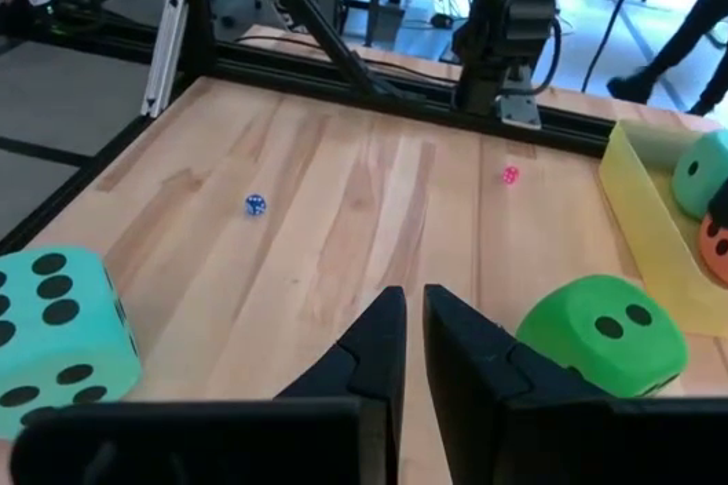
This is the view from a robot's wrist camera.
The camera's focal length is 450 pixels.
For the tiny blue die seen at column 255, row 204 to end up at the teal die seen at column 39, row 339, does it shift right or left?
Answer: left
is the robot's gripper to the right of the bright green die seen at column 597, row 325? Reply YES or NO.
Answer: NO
As seen in the frame, should the tiny blue die seen at column 255, row 204 be carried up or down to reach the teal die seen at column 39, row 339?
Answer: down
The teal die seen at column 39, row 339 doesn't move, so does the tiny blue die seen at column 255, row 204 have to travel farther from the camera or closer to the camera to get to it?
Answer: closer
Which vertical image direction gets the gripper out of the way of the bright green die seen at column 597, row 325?
Answer: up
The tiny blue die seen at column 255, row 204 is the goal; which way does the bright green die seen at column 597, row 325 move relative to the camera: farther or closer?
Answer: farther
